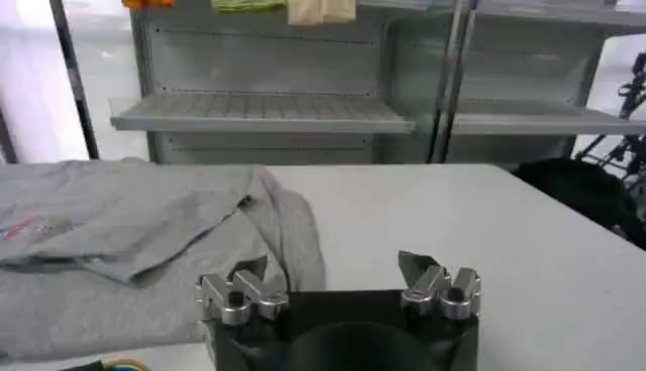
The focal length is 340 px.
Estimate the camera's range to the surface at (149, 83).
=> Around 1.244 metres.
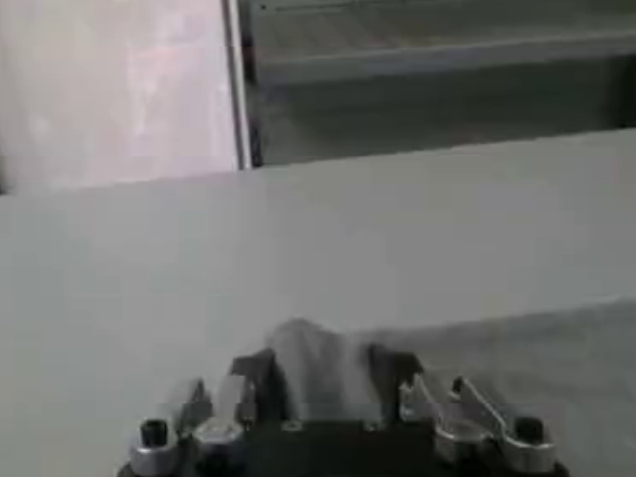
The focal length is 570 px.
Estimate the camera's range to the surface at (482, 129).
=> Around 1.417 metres.
